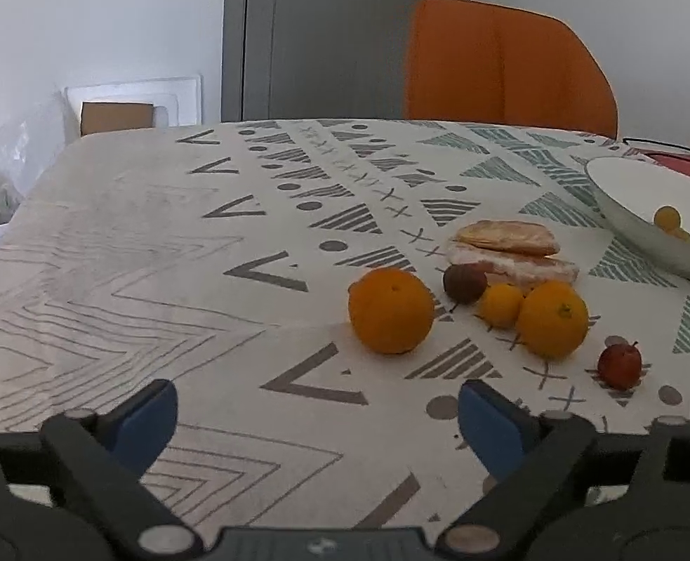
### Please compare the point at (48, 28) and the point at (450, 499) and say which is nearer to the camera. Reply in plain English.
The point at (450, 499) is nearer the lens.

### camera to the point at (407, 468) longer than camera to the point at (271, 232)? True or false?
false

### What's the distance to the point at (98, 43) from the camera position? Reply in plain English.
I'd estimate 140.8 centimeters.

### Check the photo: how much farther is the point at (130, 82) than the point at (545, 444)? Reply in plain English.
The point at (130, 82) is 142.4 centimeters farther back.

